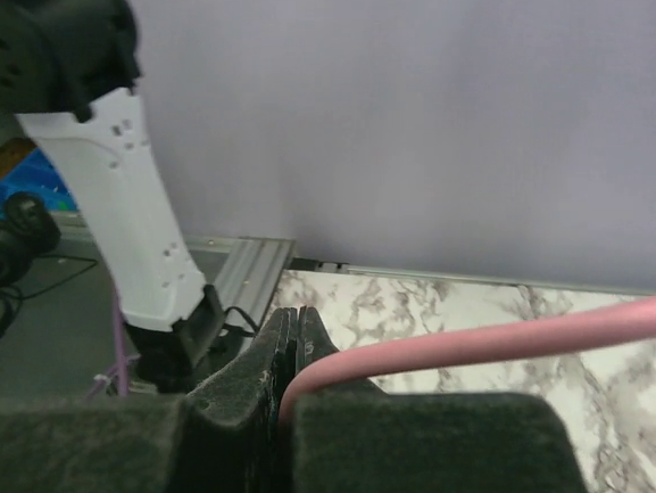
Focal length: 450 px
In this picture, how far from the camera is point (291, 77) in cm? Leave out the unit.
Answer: 55.6
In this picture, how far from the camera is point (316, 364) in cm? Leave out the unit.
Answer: 8.4
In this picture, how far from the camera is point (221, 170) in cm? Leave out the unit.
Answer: 65.6
